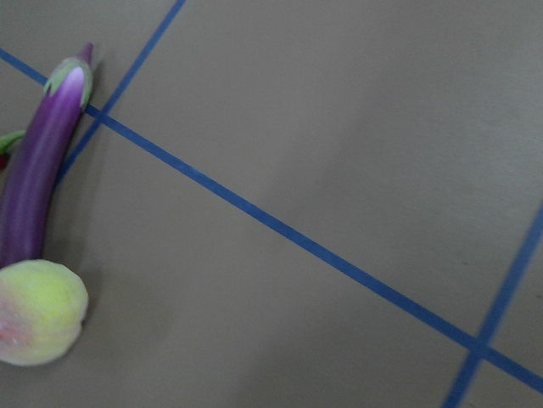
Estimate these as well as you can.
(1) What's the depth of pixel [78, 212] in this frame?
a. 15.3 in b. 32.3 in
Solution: a
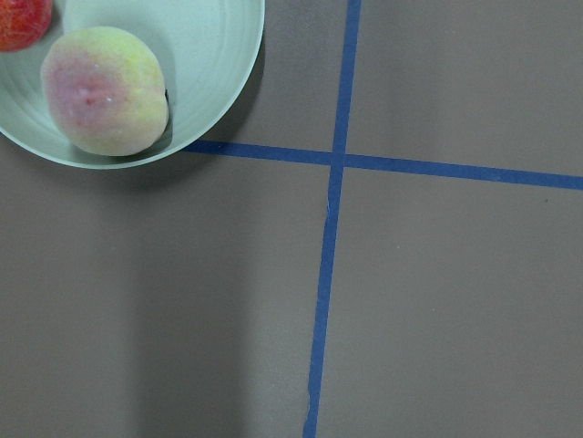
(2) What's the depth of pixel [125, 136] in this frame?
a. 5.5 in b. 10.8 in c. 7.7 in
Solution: b
